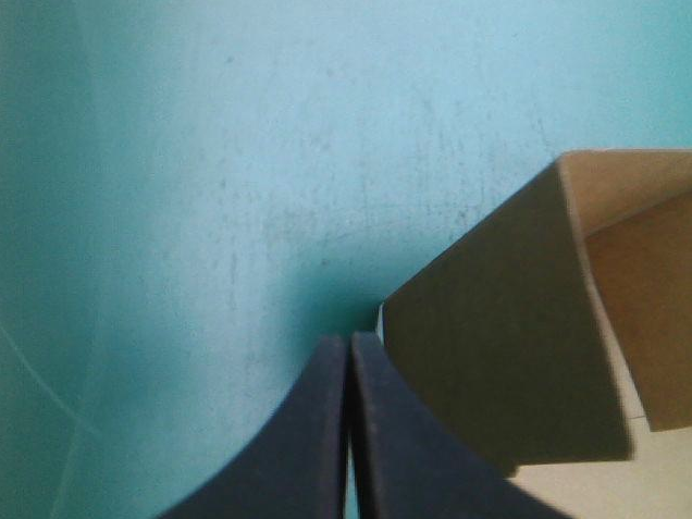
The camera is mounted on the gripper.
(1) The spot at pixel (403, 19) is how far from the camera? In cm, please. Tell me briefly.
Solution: The spot at pixel (403, 19) sits 39.7cm from the camera.
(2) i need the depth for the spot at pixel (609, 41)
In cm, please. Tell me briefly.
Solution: From where the picture was taken, the spot at pixel (609, 41) is about 47.3cm away.
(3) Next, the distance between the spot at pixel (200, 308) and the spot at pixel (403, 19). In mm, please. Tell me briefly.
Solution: Going straight from the spot at pixel (200, 308) to the spot at pixel (403, 19) covers 258mm.
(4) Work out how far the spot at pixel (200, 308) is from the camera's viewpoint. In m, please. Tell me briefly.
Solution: The camera sees the spot at pixel (200, 308) at a depth of 0.312m.
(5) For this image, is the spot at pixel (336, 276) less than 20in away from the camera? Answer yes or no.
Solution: yes
